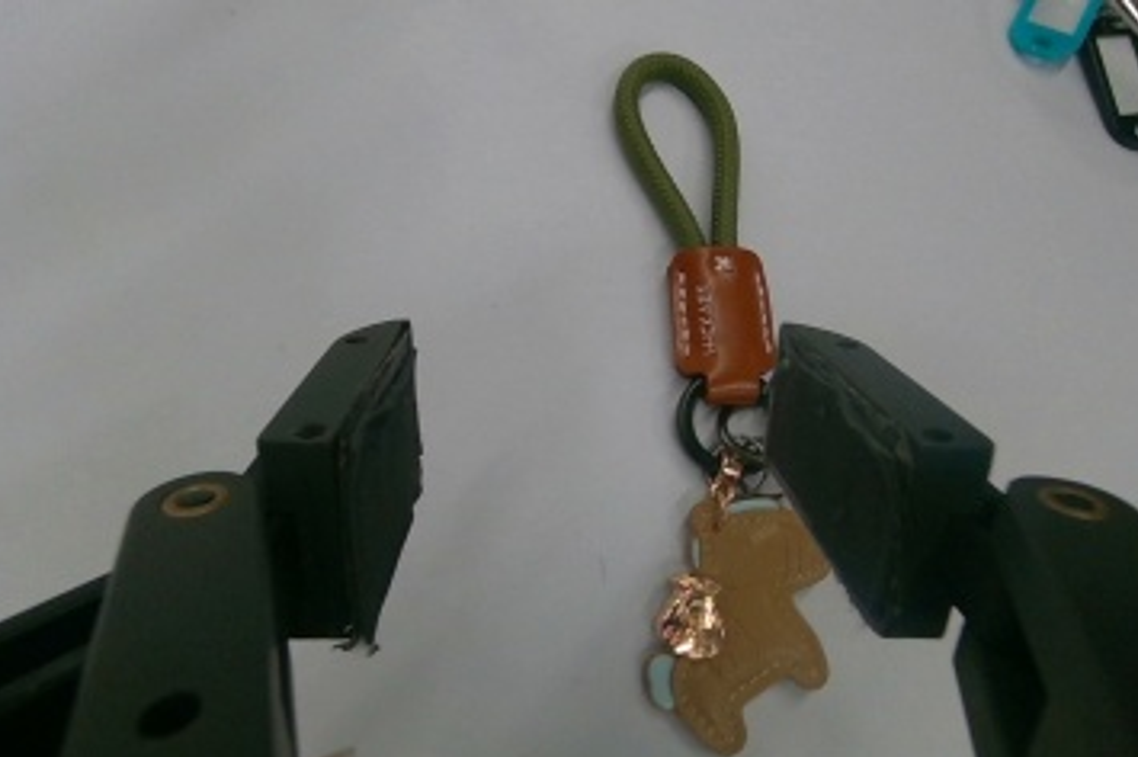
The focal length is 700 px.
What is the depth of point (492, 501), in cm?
16.8
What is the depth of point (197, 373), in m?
0.165
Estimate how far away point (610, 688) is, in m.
0.162
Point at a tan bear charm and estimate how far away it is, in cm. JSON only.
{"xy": [751, 649], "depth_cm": 16.2}
